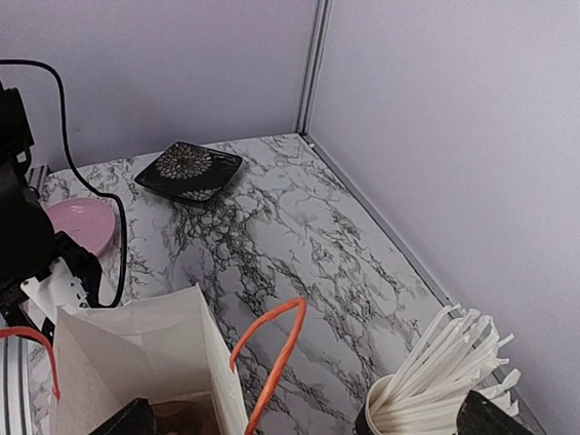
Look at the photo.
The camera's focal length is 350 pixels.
### The gripper needs to line up with the white paper bag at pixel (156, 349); what side-to-side move does that take?
A. 0.127m to the left B. 0.127m to the right
A

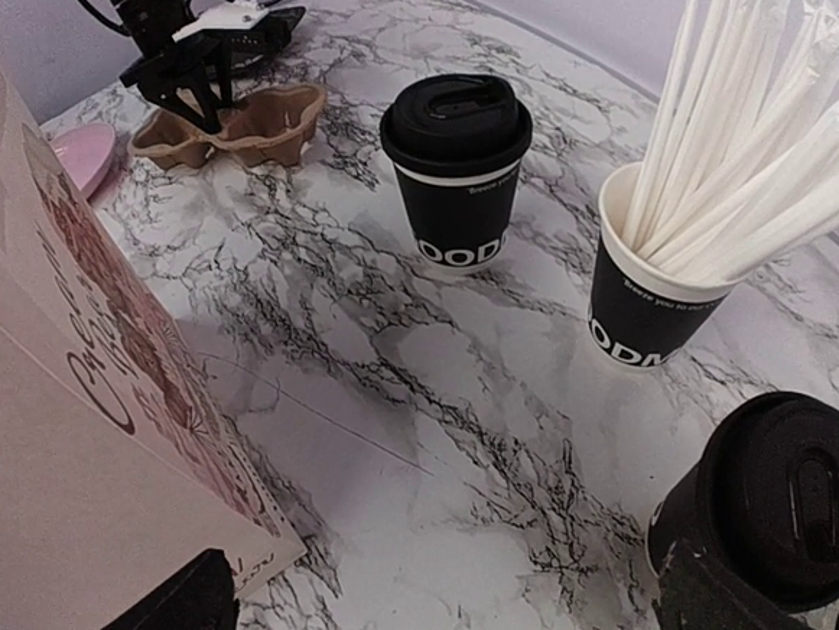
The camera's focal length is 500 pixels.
### The gripper needs to line up with the paper bag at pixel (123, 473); what side-to-side move does that take?
A. 0.088m to the left B. 0.088m to the right
A

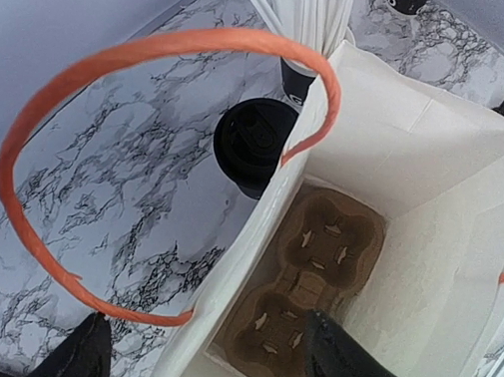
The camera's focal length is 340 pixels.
### The gripper needs to line up with the brown cup carrier; what side-to-side move does that take?
A. 0.135m to the right B. 0.135m to the left
A

